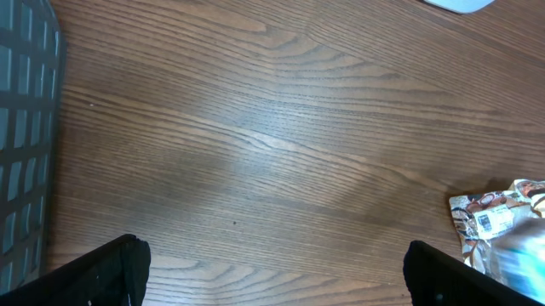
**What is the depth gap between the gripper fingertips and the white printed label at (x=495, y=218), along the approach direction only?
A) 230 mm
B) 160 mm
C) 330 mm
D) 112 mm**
A)

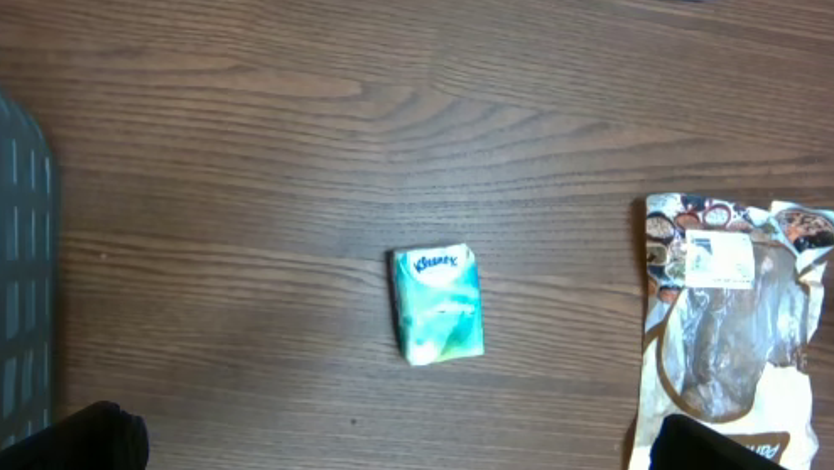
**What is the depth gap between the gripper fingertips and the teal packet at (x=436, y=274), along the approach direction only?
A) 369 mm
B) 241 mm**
B)

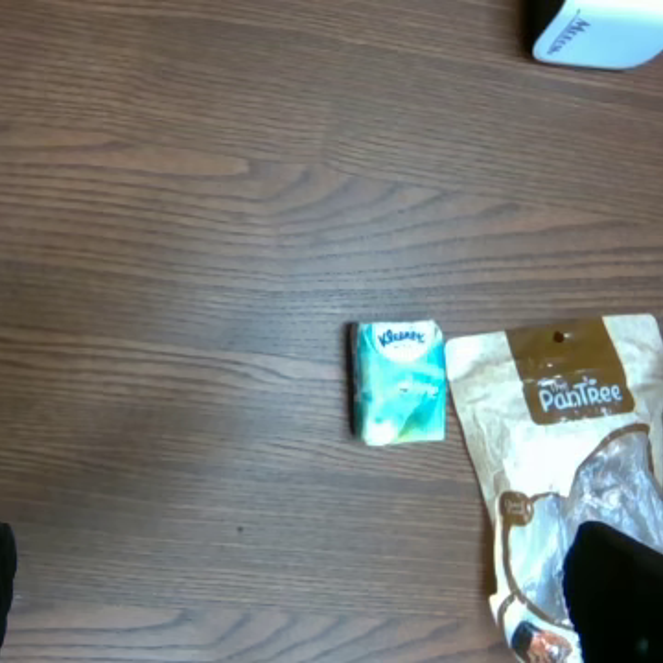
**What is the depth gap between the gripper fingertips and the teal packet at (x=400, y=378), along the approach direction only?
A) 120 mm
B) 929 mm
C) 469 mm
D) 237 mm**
D)

